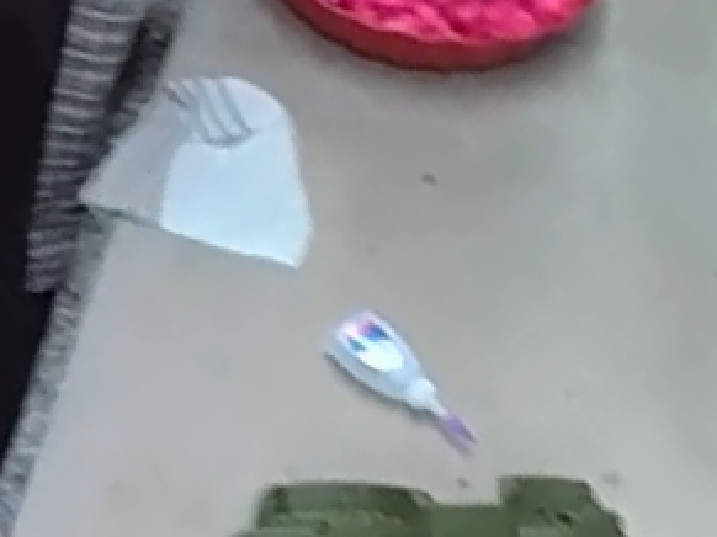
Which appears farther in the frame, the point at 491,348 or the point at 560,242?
the point at 560,242

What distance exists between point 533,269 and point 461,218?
54 mm

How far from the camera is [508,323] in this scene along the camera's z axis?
2.753ft

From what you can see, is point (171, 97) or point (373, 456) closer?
point (373, 456)

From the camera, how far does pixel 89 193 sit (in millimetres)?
844

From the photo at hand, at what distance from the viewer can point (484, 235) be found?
2.908ft

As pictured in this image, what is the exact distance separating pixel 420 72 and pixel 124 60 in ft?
0.651

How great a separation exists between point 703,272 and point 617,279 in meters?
0.060

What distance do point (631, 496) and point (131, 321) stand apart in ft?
0.955

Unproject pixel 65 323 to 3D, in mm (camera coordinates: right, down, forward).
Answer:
(-165, 31, 776)

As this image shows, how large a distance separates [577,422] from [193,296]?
228 mm

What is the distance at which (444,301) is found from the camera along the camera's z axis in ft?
2.722

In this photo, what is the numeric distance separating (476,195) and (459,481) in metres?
0.217

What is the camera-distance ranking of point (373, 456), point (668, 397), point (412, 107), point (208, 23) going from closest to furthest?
point (373, 456)
point (668, 397)
point (412, 107)
point (208, 23)

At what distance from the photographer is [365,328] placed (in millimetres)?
780

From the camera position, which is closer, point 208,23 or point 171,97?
point 171,97

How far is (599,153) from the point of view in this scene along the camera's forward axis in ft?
3.123

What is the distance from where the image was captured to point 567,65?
97.5 cm

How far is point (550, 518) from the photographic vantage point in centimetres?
66.9

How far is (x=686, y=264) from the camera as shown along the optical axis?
0.916 meters

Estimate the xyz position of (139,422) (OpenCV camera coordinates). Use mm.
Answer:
(-118, 83, 745)

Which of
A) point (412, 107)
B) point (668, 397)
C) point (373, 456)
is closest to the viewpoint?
point (373, 456)

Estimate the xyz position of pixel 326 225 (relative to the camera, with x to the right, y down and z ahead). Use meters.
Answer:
(-0.019, -0.026, 0.839)
